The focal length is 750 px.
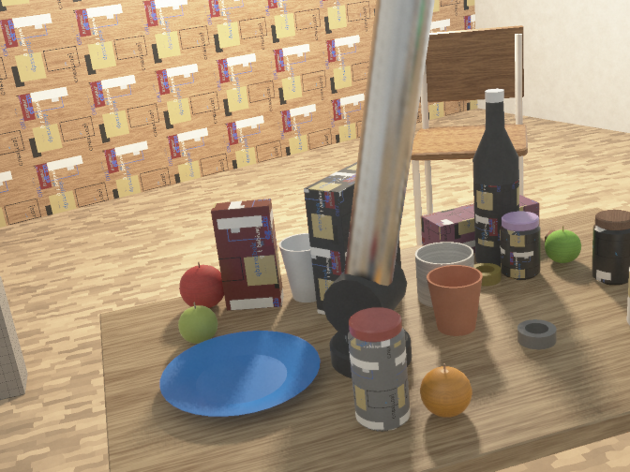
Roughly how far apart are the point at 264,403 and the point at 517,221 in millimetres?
525

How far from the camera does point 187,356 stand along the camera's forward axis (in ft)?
3.559

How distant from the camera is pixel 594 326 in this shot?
3.532 ft

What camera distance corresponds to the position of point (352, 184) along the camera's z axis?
44.20 inches

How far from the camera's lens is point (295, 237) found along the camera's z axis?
1273 millimetres

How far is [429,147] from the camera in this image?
2870mm

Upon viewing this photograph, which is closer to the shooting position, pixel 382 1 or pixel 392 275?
pixel 382 1

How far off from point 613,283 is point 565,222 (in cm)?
29.7

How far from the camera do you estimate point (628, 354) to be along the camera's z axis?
99.9 cm

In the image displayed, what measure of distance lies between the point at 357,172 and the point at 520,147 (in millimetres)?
1954

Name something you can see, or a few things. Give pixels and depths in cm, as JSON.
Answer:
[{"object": "plate", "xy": [239, 373], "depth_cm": 104.8}, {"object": "cup", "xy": [455, 300], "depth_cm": 106.1}]

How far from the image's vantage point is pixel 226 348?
110.5cm

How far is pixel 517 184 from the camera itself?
49.45 inches

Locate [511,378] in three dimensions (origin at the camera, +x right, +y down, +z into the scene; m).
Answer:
(0.255, 0.186, 0.973)

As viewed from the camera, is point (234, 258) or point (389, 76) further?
point (234, 258)

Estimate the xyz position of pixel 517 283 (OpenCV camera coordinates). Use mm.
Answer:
(333, 78, 1233)

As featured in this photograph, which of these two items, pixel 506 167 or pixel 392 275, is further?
pixel 506 167

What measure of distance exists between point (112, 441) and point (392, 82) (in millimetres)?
557
